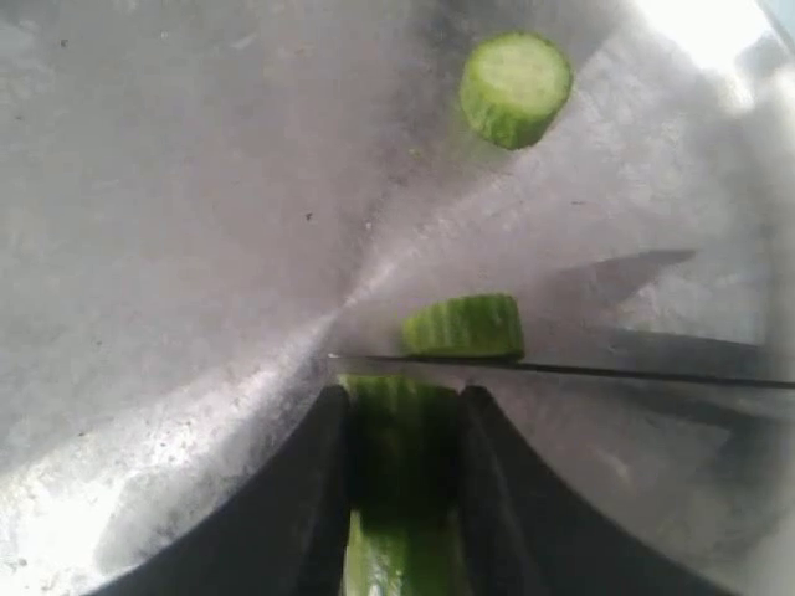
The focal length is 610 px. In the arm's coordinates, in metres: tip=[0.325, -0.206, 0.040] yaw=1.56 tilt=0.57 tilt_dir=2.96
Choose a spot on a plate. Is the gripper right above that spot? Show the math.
Plate: pixel (163, 248)
Going straight down, the gripper lands at: (403, 433)
Offset right in the picture ≈ -0.053 m
Offset up in the picture ≈ 0.039 m
Picture right, in the arm's axes = (cos(yaw), sin(yaw)) = (cos(1.56), sin(1.56)) = (0.011, 1.000)
Picture up, in the arm's axes = (-sin(yaw), cos(yaw)) = (-1.000, 0.011)
Move = offset right · picture right + offset up · picture up = -0.053 · (0.011, 1.000) + 0.039 · (-1.000, 0.011) = (-0.040, -0.053) m
Target = tip + move = (0.325, -0.206) + (-0.040, -0.053) = (0.285, -0.259) m
Length of the move = √((-0.040)² + (-0.053)²) = 0.066 m
Lined up (within 0.02 m)? 0.066 ≥ 0.02, so no
